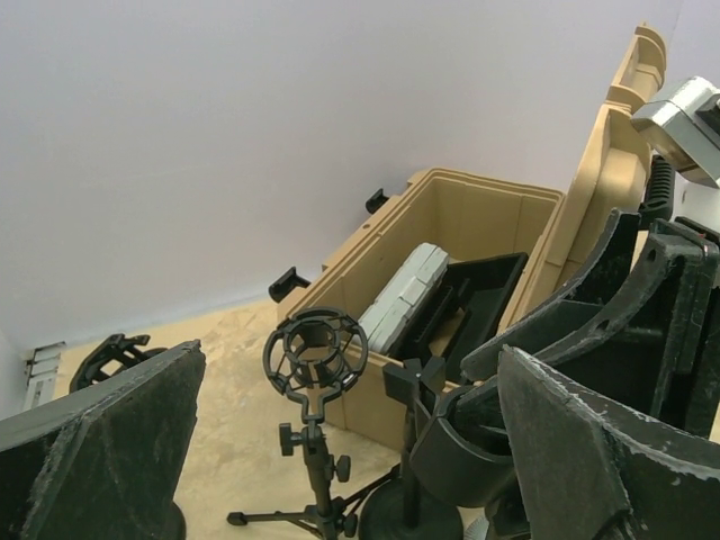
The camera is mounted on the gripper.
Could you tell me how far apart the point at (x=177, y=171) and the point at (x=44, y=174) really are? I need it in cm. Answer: approximately 16.3 centimetres
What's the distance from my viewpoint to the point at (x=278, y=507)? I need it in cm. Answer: approximately 53.2 centimetres
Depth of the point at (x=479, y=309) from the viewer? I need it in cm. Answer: approximately 68.4 centimetres
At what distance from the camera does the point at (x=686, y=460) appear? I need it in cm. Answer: approximately 6.5 centimetres
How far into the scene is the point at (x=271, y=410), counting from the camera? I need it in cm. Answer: approximately 64.2 centimetres
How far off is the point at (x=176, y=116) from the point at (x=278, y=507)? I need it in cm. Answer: approximately 51.2 centimetres
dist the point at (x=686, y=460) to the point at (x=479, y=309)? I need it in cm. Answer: approximately 63.2 centimetres
